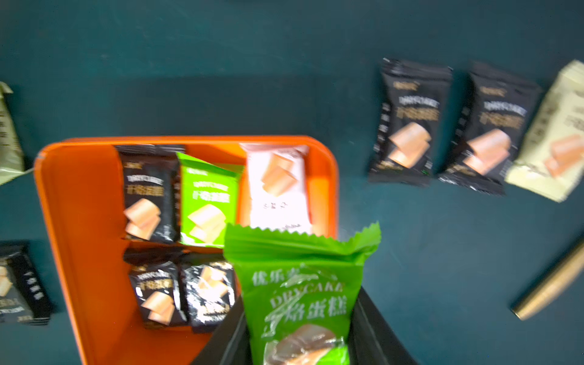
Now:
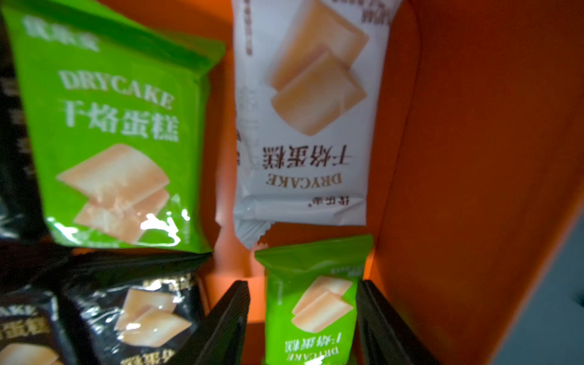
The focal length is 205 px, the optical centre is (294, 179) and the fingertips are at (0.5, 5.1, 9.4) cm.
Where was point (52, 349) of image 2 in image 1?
[171, 296]
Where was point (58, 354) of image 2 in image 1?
[172, 299]
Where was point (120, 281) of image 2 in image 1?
[201, 262]
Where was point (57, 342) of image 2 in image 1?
[173, 292]
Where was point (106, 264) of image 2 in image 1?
[196, 255]
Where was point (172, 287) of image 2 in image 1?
[221, 267]
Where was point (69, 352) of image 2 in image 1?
[177, 299]
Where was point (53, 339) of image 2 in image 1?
[172, 291]
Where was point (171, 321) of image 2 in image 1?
[221, 286]
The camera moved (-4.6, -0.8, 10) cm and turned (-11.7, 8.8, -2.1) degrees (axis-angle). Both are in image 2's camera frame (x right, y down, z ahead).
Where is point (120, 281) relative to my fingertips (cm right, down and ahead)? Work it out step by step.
Match in image 1: (201, 262)
Lens distortion: small, but non-square pixels can throw off triangulation
Depth ≈ 8.0 cm
Right of the camera ≈ -6.9 cm
Down from the camera ≈ 3.7 cm
Offset = (right, down, depth) - fingertips = (-6.9, 3.7, 8.0) - (0.5, 5.1, 9.4) = (-7.4, -1.4, -1.4) cm
Is that point where the fingertips would close? no
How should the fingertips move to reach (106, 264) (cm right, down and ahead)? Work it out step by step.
Match in image 1: (196, 255)
Lens distortion: small, but non-square pixels can throw off triangulation
Depth ≈ 8.1 cm
Right of the camera ≈ -7.5 cm
Down from the camera ≈ 3.1 cm
Offset = (right, down, depth) - fingertips = (-7.5, 3.1, 8.1) - (0.5, 5.1, 9.4) = (-8.0, -2.0, -1.3) cm
Is that point where the fingertips would close? no
